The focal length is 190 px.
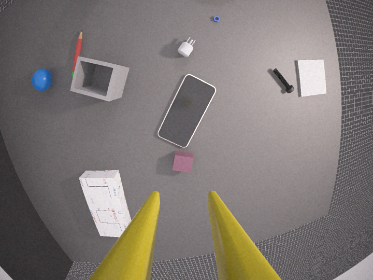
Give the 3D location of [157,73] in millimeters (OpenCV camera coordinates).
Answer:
(-65, -149, 401)

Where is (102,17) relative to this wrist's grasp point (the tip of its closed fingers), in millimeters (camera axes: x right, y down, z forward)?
(-196, -336, 206)

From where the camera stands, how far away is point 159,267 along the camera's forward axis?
187.9 cm

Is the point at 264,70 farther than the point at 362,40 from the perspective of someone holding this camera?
No

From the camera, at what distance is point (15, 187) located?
44.1 centimetres

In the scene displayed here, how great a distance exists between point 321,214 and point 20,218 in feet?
3.603

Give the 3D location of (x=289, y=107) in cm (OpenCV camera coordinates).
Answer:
(26.8, -8.4, 43.6)

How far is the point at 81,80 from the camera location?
1.118ft

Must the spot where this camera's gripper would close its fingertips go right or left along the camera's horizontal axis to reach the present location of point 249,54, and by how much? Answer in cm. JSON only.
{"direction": "right", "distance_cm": 14.9}

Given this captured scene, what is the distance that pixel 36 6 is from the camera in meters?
0.315

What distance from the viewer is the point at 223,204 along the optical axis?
120 millimetres

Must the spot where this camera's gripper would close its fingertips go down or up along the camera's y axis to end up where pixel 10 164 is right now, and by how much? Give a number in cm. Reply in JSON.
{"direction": "down", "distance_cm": 3.8}

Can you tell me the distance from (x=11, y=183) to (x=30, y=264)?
0.287m

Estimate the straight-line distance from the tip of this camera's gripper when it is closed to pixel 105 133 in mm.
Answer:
359

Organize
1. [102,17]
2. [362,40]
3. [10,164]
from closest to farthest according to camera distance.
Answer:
[102,17] < [10,164] < [362,40]

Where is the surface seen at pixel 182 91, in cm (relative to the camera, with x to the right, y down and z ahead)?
(-0.9, -10.7, 40.8)

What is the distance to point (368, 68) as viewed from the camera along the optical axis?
1.248 meters

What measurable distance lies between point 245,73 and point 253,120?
11.8 cm

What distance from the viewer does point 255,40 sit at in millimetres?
383

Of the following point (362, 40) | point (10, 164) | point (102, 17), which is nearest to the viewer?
point (102, 17)

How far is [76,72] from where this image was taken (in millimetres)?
311

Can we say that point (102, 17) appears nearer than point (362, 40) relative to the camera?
Yes

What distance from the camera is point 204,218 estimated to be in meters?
0.528

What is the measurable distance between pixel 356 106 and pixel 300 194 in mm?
1713

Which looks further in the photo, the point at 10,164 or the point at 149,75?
the point at 10,164

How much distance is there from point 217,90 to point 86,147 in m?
0.359

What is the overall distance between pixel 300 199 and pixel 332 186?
0.489ft
